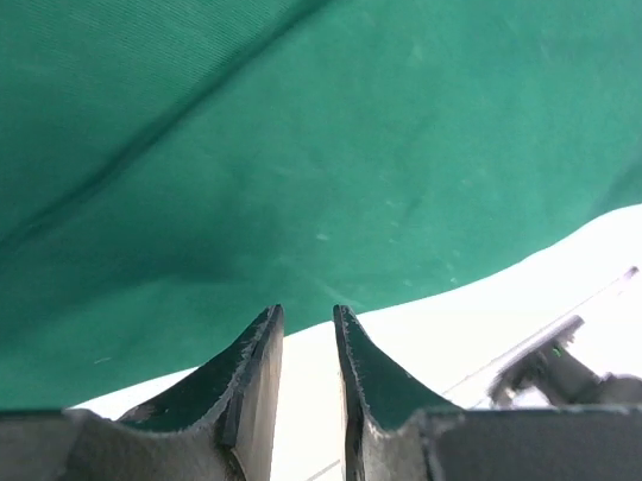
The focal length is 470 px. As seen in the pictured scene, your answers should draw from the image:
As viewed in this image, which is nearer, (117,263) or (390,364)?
(390,364)

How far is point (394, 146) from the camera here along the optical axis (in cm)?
21.4

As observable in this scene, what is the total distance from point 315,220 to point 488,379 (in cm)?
40.6

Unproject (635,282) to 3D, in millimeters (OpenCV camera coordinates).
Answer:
(531, 70, 761)

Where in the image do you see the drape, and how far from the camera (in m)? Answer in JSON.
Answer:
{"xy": [302, 124], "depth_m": 0.172}

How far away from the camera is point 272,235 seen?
0.201m

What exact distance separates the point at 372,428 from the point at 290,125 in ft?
0.464

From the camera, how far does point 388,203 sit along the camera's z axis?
0.235 metres

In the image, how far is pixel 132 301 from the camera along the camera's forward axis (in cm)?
17.0

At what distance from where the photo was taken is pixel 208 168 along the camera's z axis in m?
0.153

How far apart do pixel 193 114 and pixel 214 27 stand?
0.082ft

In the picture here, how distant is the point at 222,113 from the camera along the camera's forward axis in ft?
0.465

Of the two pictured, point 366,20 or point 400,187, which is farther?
point 400,187

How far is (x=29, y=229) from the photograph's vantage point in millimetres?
126

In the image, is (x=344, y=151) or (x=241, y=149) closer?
(x=241, y=149)

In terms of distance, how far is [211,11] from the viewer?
119 millimetres

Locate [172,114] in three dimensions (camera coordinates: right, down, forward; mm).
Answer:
(-41, -35, 130)

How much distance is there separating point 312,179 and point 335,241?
44mm
